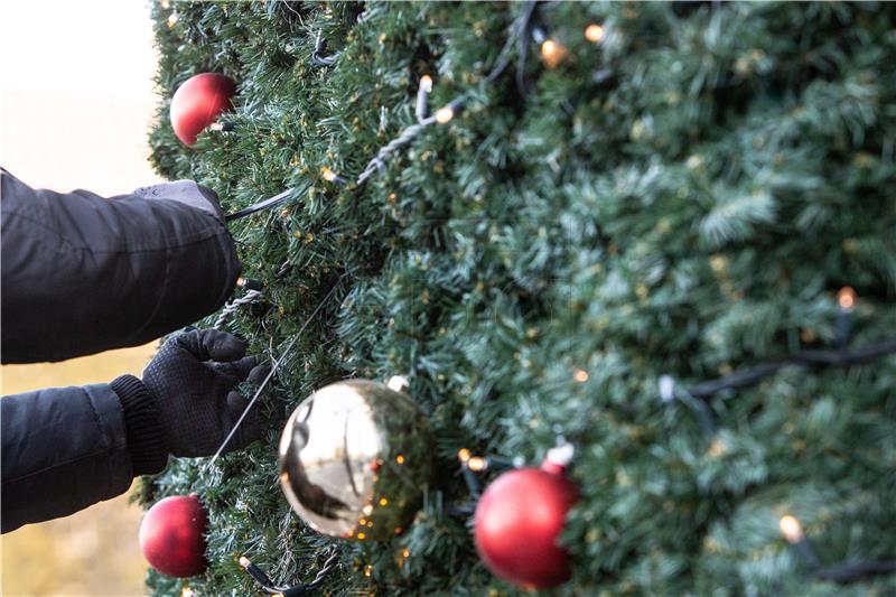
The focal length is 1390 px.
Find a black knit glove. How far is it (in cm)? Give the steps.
Position in the image: (189, 399)
Edge pixels: (129, 448), (244, 354)
Span in pixels = sqrt((244 - 129)**2 + (448 - 354)**2) = 149 px
Physical span ~ 14.6 cm
Depth = focal length * physical span / span in pixels = 1390 * 14.6 / 149 = 136.2 cm
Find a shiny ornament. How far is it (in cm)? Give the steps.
Position in the image: (356, 459)
Edge pixels: (348, 538), (364, 380)
Span in pixels = sqrt((364 - 348)**2 + (538 - 380)**2) = 159 px
Physical span ~ 12.6 cm
Depth = focal length * physical span / span in pixels = 1390 * 12.6 / 159 = 110.2 cm
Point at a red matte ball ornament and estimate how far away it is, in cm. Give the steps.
Position in the image: (526, 525)
Edge pixels: (518, 586), (551, 450)
Span in pixels = sqrt((551 - 518)**2 + (586 - 450)**2) = 140 px
Physical span ~ 10.0 cm
Depth = focal length * physical span / span in pixels = 1390 * 10.0 / 140 = 99.3 cm
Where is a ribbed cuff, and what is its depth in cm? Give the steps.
Position in the image: (141, 426)
Edge pixels: (128, 375), (154, 472)
Span in pixels = sqrt((154 - 128)**2 + (472 - 375)**2) = 100 px
Physical span ~ 9.8 cm
Depth = focal length * physical span / span in pixels = 1390 * 9.8 / 100 = 136.2 cm
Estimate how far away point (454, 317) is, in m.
1.140
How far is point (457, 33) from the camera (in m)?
1.097
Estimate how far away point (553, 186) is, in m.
1.063
